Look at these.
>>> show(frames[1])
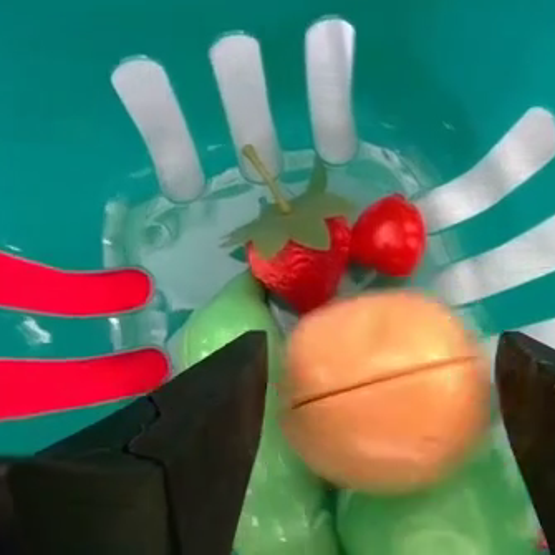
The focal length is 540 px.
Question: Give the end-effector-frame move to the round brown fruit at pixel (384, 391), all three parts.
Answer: 0.1 cm to the left; 0.4 cm down; 0.6 cm back

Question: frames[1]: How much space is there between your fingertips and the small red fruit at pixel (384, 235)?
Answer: approx. 5.9 cm

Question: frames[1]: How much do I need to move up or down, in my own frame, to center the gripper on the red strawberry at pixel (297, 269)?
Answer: 0.4 cm up

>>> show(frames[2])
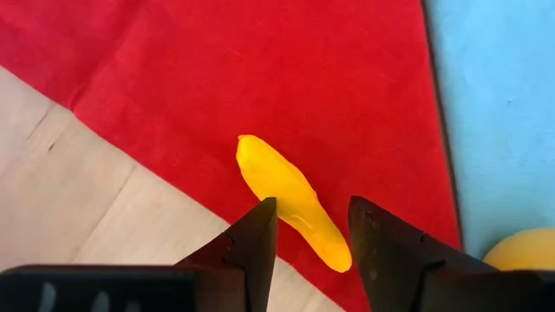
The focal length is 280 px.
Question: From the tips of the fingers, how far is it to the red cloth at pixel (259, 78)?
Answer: approx. 5.7 cm

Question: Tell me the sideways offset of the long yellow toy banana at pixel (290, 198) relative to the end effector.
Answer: 0.6 cm to the left

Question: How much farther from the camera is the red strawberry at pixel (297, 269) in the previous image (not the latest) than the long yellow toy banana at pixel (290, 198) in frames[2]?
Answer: 3.7 cm

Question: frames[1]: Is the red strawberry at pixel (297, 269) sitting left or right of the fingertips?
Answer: left

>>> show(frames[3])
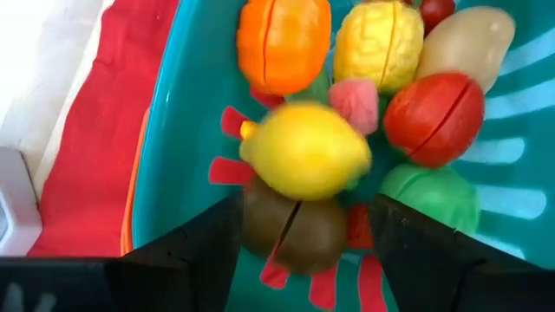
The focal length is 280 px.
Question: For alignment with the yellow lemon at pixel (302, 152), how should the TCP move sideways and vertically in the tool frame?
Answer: 0.0 cm to the left; 1.7 cm up

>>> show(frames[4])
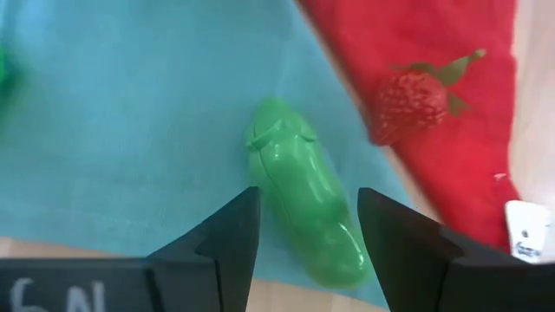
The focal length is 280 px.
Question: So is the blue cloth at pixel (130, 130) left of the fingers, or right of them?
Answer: left

